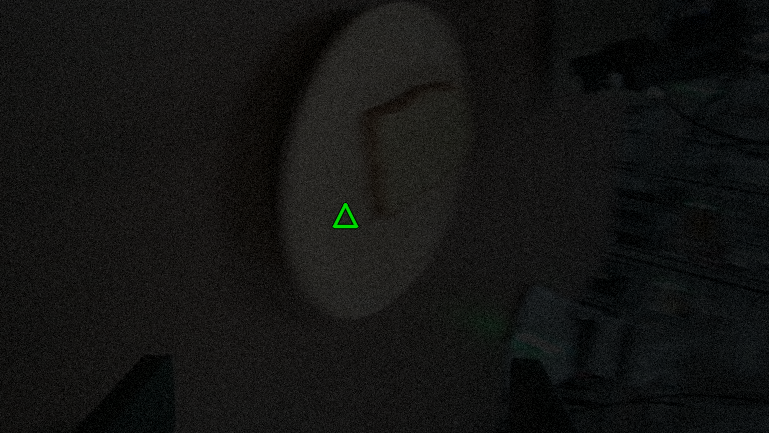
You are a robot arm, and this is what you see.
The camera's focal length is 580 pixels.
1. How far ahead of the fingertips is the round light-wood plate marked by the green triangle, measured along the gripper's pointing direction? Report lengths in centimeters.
38.4
